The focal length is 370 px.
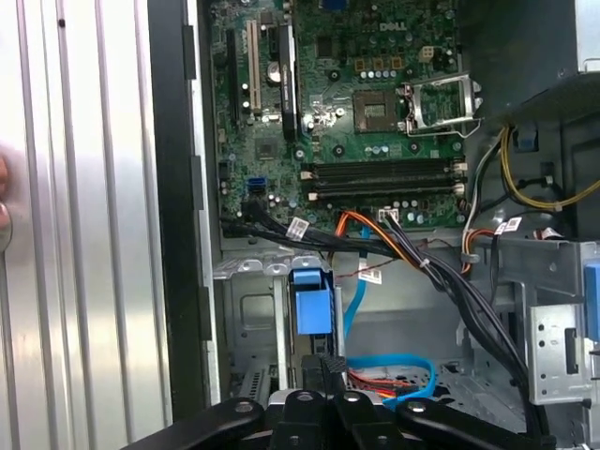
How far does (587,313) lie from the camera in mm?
224

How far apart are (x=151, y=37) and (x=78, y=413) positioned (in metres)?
0.378

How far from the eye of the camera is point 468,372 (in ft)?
1.230

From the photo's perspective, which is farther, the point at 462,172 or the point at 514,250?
the point at 462,172

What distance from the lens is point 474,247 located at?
350mm

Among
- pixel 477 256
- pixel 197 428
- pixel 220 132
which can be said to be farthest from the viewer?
pixel 220 132

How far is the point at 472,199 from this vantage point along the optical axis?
0.366m

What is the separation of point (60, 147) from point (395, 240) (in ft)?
1.148

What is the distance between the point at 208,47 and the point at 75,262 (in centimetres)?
25.6

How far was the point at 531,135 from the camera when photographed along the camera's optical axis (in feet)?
1.241

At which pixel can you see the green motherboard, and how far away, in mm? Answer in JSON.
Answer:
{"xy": [356, 104], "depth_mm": 366}

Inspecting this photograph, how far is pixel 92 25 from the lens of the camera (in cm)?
38.3

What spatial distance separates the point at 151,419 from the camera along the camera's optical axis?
1.261 feet

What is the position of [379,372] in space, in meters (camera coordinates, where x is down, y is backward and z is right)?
(0.139, -0.361, 0.079)

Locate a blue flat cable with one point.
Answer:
[395,363]

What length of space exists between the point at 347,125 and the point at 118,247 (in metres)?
0.265

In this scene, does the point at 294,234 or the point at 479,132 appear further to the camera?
the point at 479,132

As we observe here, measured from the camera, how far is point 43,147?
382mm

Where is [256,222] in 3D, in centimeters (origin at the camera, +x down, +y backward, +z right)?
(-0.7, -34.7, -3.9)
